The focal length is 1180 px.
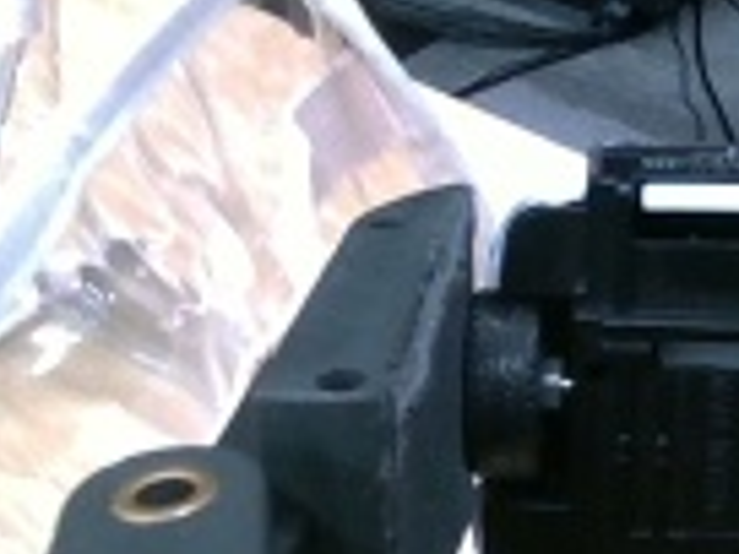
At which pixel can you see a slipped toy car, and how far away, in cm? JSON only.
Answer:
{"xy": [714, 480], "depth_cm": 9.2}

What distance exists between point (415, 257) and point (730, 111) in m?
1.64

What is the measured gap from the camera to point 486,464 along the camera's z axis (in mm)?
96

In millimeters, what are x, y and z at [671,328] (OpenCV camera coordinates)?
(24, 4, 92)

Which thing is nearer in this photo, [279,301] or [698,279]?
[698,279]

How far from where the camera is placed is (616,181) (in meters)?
0.10

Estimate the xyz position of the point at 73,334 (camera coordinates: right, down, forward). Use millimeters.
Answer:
(-102, 19, 456)

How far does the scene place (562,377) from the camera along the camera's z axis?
0.314ft

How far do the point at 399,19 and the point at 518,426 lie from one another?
1.78m

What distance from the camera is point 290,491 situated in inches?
2.97

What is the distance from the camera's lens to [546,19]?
5.891ft

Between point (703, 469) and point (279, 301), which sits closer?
point (703, 469)

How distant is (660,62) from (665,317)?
1.73m

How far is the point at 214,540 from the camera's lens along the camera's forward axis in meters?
0.07

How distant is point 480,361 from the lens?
0.313 feet

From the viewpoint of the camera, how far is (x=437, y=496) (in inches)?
3.32

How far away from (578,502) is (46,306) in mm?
395
